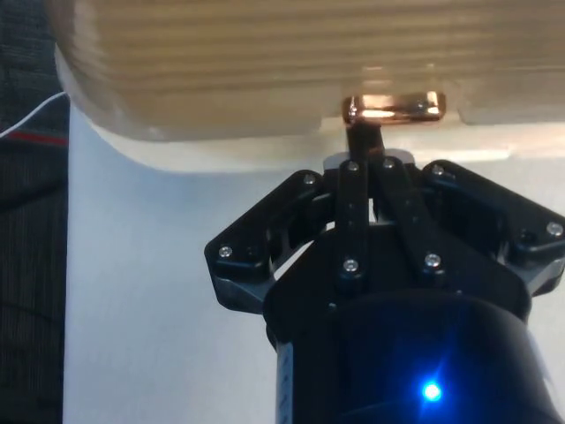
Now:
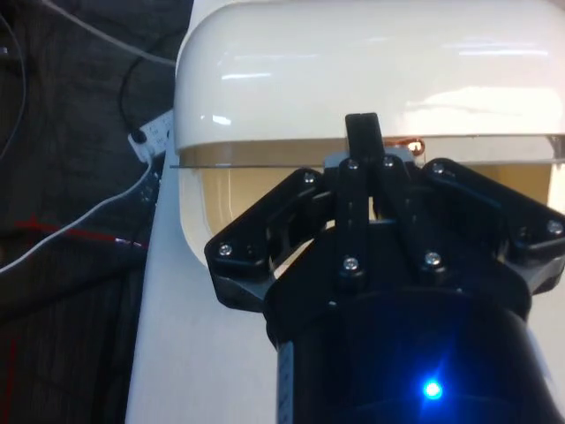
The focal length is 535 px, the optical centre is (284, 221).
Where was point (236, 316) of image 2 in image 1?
[190, 236]
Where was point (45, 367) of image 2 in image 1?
[10, 285]
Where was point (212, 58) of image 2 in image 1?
out of view
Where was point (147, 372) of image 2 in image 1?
[82, 308]
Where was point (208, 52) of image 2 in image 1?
out of view
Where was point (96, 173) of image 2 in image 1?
[42, 65]
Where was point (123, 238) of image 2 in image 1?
hidden
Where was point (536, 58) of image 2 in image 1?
out of view
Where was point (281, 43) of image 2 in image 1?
out of view
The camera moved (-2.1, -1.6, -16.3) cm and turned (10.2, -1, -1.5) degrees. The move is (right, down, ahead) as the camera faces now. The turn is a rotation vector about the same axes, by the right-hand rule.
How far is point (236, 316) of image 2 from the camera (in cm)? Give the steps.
In image 1: (190, 236)
Lens distortion: small
Corrected for the turn = (190, 236) rotated by (-10.2, 1, 1.5) degrees = (196, 330)
Shift in x = 196 − 236 = -40 px
Pixels from centre = 196 − 284 = -88 px
Depth = (focal length × move right − pixels from centre × move ahead) / shift = (535 × (-2.1) − (-88) × (-16.3)) / (-40) = (-1123.5 − 1434.4) / (-40) = -2557.9 / (-40) = 63.9 cm
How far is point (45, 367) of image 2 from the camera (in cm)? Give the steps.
In image 1: (10, 285)
Lens distortion: small
Corrected for the turn = (10, 285) rotated by (-10.2, 1, 1.5) degrees = (9, 376)
Shift in x = 9 − 45 = -36 px
Pixels from centre = 9 − 284 = -275 px
Depth = (focal length × move right − pixels from centre × move ahead) / shift = (535 × (-2.1) − (-275) × (-16.3)) / (-36) = (-1123.5 − 4482.5) / (-36) = -5606 / (-36) = 155.7 cm
